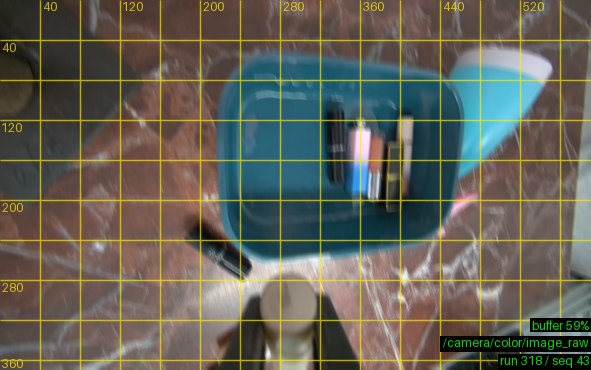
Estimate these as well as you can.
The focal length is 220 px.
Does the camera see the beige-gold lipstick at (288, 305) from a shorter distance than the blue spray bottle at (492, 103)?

Yes.

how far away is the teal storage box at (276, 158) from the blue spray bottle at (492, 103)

~23.1 centimeters.

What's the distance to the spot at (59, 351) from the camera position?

~21.4 centimeters.

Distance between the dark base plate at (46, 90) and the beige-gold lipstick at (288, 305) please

~25.7 centimeters.

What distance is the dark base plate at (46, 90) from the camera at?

~17.7 centimeters.

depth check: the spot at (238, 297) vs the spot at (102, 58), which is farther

The spot at (238, 297).

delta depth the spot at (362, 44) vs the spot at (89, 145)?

~6.0 centimeters.

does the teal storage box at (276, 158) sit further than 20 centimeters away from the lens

Yes.

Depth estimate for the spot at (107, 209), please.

~20.7 centimeters.

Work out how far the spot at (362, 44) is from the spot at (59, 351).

~44.3 centimeters.

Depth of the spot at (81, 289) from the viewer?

~21.1 centimeters.

